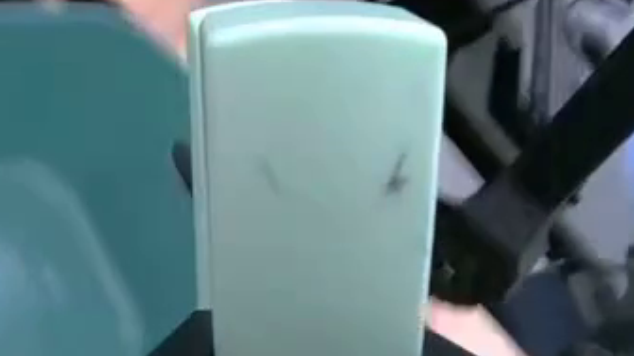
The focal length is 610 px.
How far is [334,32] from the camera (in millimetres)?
71

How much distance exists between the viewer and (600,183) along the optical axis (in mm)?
868

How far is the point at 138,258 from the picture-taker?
0.340 metres

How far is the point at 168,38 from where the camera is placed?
1.612 feet

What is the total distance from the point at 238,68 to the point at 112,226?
0.988 ft

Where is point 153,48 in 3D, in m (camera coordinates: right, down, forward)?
(-0.082, -0.065, 0.304)

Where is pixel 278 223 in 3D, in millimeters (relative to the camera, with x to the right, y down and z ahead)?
(-5, 6, 75)

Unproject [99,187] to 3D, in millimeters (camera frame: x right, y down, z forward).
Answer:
(-128, 5, 346)

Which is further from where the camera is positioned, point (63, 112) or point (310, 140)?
point (63, 112)

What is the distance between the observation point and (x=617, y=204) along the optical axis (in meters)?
0.887

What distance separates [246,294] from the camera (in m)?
0.077

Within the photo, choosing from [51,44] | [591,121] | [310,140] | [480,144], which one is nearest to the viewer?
[310,140]

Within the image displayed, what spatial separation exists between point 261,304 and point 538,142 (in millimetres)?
333

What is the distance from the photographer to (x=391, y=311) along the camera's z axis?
80mm

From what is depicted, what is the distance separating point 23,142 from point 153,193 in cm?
7.9

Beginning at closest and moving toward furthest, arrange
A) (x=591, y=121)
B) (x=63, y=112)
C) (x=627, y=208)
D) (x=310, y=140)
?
(x=310, y=140) → (x=63, y=112) → (x=591, y=121) → (x=627, y=208)

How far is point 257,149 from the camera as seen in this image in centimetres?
7.3

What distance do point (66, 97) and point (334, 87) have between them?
0.276 metres

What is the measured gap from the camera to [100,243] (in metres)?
0.351

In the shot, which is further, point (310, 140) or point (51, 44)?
point (51, 44)

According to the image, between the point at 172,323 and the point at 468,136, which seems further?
the point at 468,136

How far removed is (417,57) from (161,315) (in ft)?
0.970
